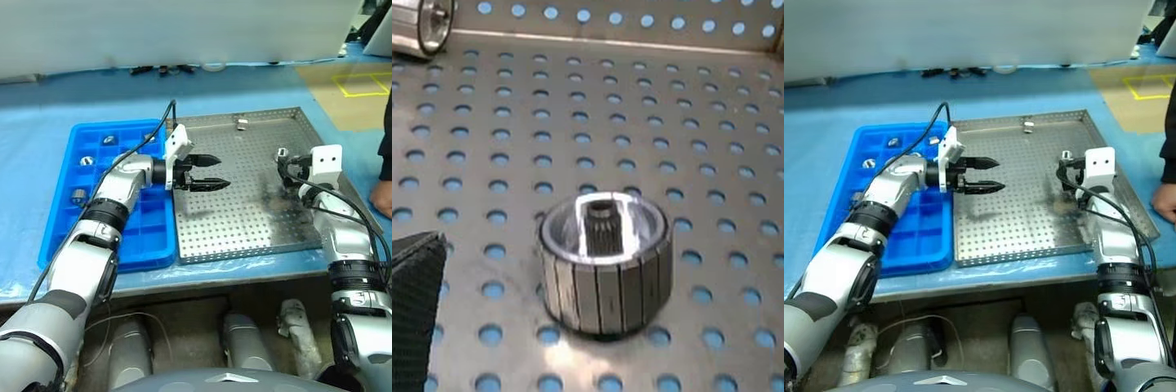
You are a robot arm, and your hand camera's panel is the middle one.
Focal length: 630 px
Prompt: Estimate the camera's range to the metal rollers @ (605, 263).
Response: 15.1 centimetres.

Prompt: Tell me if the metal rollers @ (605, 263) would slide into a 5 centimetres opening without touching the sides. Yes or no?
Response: Yes.

